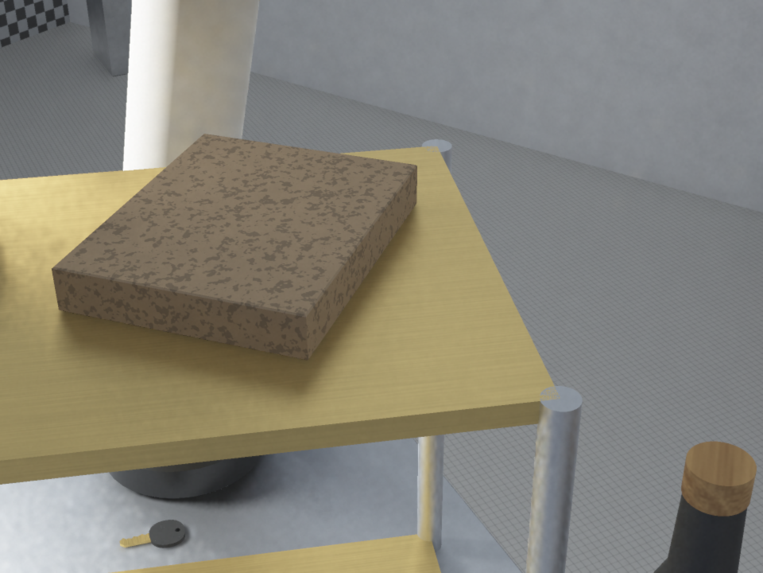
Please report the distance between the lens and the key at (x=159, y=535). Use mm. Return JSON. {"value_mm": 912}
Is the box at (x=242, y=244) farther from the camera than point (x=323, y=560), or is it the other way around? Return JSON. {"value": "point (x=323, y=560)"}
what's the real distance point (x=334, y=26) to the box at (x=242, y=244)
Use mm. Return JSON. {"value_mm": 3340}
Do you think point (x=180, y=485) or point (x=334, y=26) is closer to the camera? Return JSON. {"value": "point (x=180, y=485)"}
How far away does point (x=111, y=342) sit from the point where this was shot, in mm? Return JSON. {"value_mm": 554}
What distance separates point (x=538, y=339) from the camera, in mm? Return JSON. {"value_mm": 2729}
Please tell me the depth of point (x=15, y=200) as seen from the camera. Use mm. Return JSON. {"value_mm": 675}
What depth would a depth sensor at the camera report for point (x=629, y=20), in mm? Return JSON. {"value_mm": 3215}
